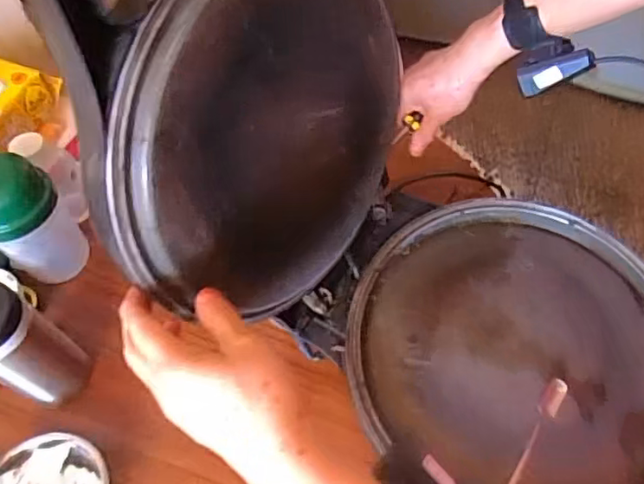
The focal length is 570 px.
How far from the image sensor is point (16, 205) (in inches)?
23.31

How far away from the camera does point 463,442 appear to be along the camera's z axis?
551mm

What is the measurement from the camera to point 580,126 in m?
1.615

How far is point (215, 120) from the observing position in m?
0.393

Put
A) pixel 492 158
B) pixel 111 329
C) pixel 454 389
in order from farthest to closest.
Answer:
pixel 492 158, pixel 111 329, pixel 454 389

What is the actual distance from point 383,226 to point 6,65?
56.2cm

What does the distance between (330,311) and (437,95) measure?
0.252m

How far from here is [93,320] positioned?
0.694 meters

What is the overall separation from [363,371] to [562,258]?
0.857ft

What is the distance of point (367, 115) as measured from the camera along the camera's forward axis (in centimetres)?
54.6

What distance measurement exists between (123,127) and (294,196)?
0.183 m

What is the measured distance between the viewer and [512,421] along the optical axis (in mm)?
555

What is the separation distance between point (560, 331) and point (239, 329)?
14.84 inches

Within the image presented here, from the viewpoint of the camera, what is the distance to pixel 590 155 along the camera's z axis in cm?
159.2

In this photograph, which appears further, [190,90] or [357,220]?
[357,220]

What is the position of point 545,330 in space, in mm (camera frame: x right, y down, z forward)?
(235, 91, 596)

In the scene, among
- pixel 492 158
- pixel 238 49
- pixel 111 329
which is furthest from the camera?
pixel 492 158

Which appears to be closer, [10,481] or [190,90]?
[190,90]

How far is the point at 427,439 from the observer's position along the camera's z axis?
55.4cm

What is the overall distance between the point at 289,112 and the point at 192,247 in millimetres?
129

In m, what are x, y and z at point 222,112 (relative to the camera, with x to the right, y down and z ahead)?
(-0.069, -0.091, 0.395)

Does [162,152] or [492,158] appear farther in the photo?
[492,158]

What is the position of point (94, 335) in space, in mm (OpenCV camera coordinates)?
(-260, 104, 692)
